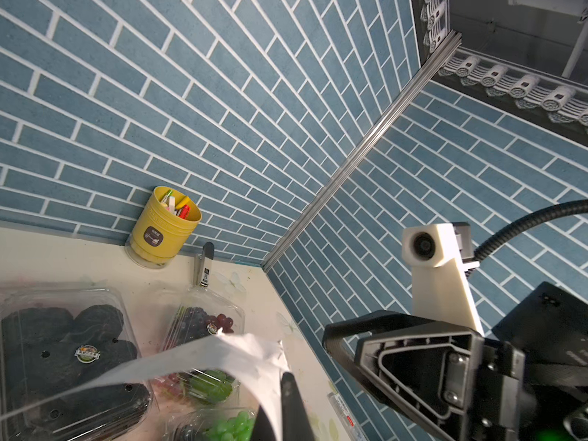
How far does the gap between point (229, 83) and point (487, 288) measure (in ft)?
2.577

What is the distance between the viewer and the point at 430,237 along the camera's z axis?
0.186 meters

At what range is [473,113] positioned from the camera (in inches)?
30.95

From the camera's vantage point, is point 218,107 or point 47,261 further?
point 218,107

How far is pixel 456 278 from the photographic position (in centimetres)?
17.9

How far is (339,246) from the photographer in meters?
0.898

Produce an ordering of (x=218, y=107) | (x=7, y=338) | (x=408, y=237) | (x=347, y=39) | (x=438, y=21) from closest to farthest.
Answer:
(x=408, y=237)
(x=7, y=338)
(x=218, y=107)
(x=347, y=39)
(x=438, y=21)

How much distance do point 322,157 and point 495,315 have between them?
63.0 centimetres

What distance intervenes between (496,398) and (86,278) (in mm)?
591

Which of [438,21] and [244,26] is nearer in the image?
[244,26]

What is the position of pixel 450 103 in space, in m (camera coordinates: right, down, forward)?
(0.488, -0.340, 0.829)

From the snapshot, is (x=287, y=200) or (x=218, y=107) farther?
(x=287, y=200)

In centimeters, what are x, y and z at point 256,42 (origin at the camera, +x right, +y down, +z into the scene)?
(-7.8, -33.2, 51.4)

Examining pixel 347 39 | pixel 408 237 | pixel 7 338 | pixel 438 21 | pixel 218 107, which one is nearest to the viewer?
pixel 408 237

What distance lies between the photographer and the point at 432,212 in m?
0.774

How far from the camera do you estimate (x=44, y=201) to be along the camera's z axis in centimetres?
44.7

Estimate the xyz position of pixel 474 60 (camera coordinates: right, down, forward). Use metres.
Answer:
(0.541, -0.449, 0.809)

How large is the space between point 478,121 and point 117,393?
1.010 metres

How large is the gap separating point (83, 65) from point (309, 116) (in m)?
0.502

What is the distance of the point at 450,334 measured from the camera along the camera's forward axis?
0.528 feet

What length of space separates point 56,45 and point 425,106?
0.937 meters

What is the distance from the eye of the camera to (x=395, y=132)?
2.952ft

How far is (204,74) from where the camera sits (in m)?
0.490
